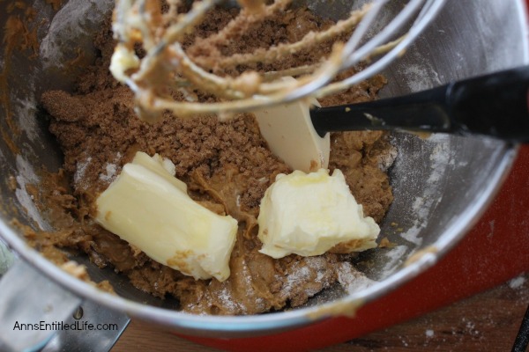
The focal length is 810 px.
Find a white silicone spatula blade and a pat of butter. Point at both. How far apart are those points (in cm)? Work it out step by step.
White silicone spatula blade: pixel (294, 135), depth ~ 43.7 cm
Pat of butter: pixel (166, 219), depth ~ 41.3 cm
Difference in the image plane ~ 8.0 cm
Depth difference = 43.7 - 41.3 = 2.4 cm
Distance = sqrt(difference in the image plane**2 + depth difference**2) = sqrt(8.0**2 + 2.4**2) = 8.4 cm
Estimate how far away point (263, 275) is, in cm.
43.0
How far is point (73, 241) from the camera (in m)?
0.416
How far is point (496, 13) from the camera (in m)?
0.369
